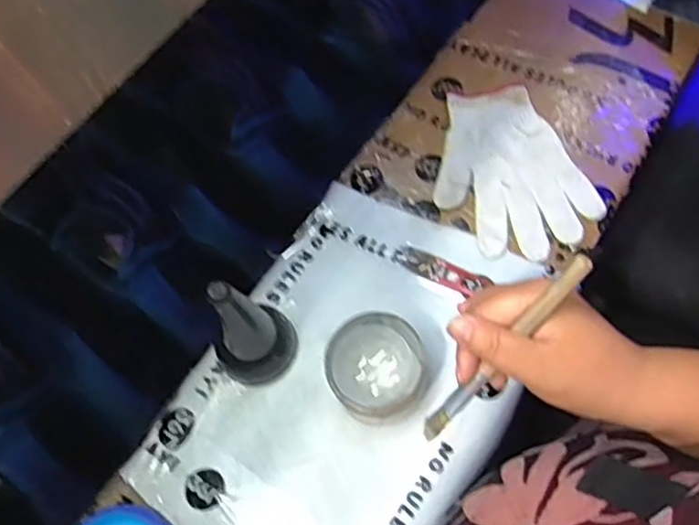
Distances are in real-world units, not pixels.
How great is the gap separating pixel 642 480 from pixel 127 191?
0.57 meters

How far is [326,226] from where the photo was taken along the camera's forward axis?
0.63 metres

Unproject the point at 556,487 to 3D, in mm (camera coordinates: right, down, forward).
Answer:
(125, 135, 380)

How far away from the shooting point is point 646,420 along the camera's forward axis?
13.93 inches

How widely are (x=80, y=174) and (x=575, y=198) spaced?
51.0 cm

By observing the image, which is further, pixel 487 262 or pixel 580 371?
pixel 487 262

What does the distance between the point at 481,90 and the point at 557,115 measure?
86 millimetres

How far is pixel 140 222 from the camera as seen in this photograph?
68.4cm

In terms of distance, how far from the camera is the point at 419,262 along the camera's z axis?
0.61m

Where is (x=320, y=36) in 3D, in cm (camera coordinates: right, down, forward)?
(-3.3, -27.8, 78.6)

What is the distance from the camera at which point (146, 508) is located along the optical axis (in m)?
0.55

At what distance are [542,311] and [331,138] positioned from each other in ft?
1.50

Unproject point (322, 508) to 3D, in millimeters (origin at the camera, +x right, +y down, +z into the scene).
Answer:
(-20, 200, 532)

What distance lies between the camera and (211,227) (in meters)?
0.71

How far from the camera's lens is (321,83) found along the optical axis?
2.535 ft

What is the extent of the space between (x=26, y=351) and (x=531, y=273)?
1.680ft

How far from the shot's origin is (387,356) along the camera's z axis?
1.858 feet

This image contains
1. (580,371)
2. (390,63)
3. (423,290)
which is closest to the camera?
(580,371)

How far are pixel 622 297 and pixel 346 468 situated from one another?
444mm

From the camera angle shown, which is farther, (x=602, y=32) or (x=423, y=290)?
(x=602, y=32)

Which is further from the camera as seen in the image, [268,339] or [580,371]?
[268,339]

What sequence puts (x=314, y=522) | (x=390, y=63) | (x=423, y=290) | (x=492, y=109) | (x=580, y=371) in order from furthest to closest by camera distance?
1. (x=390, y=63)
2. (x=492, y=109)
3. (x=423, y=290)
4. (x=314, y=522)
5. (x=580, y=371)

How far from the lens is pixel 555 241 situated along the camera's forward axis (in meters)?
0.61
